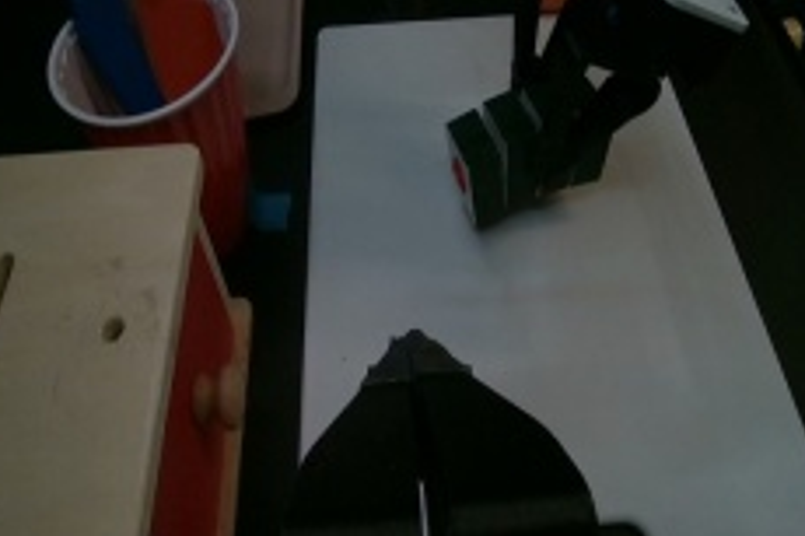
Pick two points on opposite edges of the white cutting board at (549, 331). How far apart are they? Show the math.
True size ~ 26.4 cm
Edges: (306, 331), (764, 331)
Size in pixels = 764 - 306 = 458 px
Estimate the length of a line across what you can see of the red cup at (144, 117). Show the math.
True size ~ 8.0 cm
Edges: (82, 122), (243, 110)
Size in pixels = sqrt((243 - 82)**2 + (122 - 110)**2) = 161 px
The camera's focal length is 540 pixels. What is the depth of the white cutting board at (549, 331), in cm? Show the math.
Distance = focal length * true size / size in pixels = 540 * 26.4 / 458 = 31.1 cm
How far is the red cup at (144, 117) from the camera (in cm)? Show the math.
Distance = focal length * true size / size in pixels = 540 * 8.0 / 161 = 26.8 cm
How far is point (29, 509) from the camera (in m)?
0.176
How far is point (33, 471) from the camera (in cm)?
18.1
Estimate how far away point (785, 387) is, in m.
0.290
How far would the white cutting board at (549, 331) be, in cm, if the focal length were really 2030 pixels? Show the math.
Distance = focal length * true size / size in pixels = 2030 * 26.4 / 458 = 117.0 cm
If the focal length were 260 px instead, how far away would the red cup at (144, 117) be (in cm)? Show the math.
Distance = focal length * true size / size in pixels = 260 * 8.0 / 161 = 12.9 cm
